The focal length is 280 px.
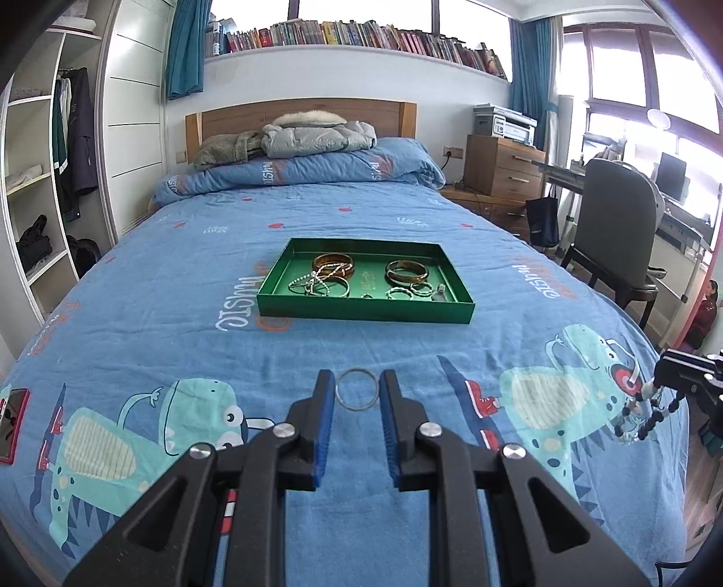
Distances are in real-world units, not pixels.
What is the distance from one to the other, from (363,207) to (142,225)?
2.908ft

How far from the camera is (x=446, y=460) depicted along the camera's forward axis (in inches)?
2.53

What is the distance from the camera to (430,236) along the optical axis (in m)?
0.688

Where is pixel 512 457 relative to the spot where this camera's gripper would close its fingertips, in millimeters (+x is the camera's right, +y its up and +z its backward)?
(45, -9, 69)

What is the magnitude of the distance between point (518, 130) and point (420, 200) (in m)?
1.284

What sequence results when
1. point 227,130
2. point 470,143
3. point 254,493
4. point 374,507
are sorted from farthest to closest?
1. point 470,143
2. point 227,130
3. point 374,507
4. point 254,493

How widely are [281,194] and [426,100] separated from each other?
137.6cm

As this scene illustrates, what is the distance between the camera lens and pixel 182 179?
1103mm

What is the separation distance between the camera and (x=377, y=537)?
6.28 inches

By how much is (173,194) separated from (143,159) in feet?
1.801

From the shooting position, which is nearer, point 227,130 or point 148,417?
point 148,417

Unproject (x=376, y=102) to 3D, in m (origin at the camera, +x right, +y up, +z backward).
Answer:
(0.121, 1.337, -1.479)

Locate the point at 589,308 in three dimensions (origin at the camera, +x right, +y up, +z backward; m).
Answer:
(0.472, -0.009, -0.421)

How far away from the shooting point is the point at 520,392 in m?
0.274

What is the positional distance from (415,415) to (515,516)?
51mm

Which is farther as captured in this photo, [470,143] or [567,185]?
[470,143]

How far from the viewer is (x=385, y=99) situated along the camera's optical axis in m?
1.506

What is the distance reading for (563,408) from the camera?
0.809 ft

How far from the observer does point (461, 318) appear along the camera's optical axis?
0.370 meters

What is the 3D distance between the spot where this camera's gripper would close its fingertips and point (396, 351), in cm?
20.2

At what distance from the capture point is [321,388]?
103 mm

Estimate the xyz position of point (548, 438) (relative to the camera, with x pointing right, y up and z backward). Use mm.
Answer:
(204, -144, -220)

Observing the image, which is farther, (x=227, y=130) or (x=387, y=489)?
(x=227, y=130)

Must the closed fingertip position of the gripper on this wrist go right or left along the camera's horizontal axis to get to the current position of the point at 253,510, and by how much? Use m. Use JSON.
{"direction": "left", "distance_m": 0.022}

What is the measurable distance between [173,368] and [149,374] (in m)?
0.039

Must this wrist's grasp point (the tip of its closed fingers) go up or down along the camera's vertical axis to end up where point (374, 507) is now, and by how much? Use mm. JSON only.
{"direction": "down", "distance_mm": 131}

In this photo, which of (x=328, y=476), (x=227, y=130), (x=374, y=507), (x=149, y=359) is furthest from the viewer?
(x=227, y=130)
